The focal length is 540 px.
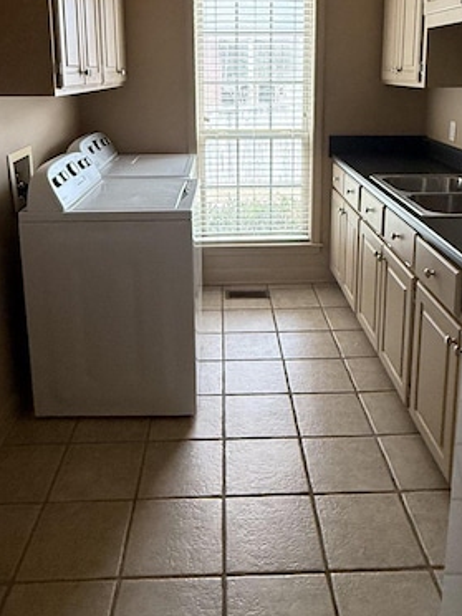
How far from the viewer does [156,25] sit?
315 centimetres

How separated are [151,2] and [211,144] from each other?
100cm

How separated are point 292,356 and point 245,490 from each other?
95 centimetres

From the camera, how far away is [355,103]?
337 centimetres

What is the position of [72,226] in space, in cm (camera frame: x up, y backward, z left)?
(36, -224, 65)

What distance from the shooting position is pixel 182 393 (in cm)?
252

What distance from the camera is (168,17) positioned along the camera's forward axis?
313 cm

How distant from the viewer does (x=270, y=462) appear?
2.29 metres

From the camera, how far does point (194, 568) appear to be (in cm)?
189

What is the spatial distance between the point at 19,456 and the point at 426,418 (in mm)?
1592

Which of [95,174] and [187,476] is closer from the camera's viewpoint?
[187,476]

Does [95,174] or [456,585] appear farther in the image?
[95,174]

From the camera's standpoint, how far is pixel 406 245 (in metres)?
2.19

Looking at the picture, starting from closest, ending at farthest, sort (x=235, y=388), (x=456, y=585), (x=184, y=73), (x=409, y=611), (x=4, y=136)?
(x=456, y=585), (x=409, y=611), (x=4, y=136), (x=235, y=388), (x=184, y=73)

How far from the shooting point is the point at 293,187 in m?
3.69

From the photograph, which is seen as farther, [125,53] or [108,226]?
[125,53]

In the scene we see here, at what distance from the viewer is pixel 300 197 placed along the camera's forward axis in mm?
3713

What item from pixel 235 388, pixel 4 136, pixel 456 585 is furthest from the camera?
pixel 235 388

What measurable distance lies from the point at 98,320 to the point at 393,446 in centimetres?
131

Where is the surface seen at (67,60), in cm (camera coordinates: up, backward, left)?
(100, -203, 66)

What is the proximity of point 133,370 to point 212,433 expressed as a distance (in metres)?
0.43

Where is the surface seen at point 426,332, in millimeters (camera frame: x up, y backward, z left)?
(-59, -2102, -734)

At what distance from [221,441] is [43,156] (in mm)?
1604
